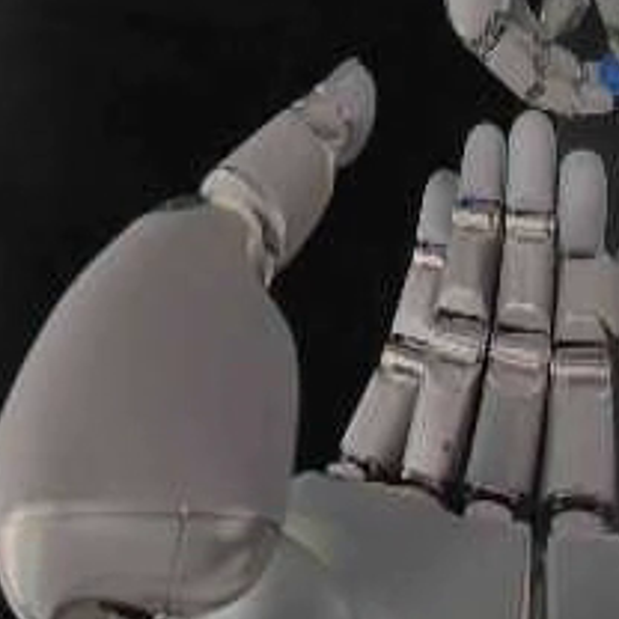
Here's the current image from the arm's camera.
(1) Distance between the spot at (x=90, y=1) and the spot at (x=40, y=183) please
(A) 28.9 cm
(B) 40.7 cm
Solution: (B) 40.7 cm
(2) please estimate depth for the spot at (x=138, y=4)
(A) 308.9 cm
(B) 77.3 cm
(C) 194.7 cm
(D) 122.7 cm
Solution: (B) 77.3 cm
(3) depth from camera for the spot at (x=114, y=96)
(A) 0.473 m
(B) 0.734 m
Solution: (B) 0.734 m
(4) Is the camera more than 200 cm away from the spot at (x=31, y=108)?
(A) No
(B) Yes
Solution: (A) No
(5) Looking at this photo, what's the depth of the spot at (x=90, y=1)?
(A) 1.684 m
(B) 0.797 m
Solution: (B) 0.797 m
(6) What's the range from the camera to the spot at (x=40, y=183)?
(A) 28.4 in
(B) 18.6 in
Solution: (A) 28.4 in
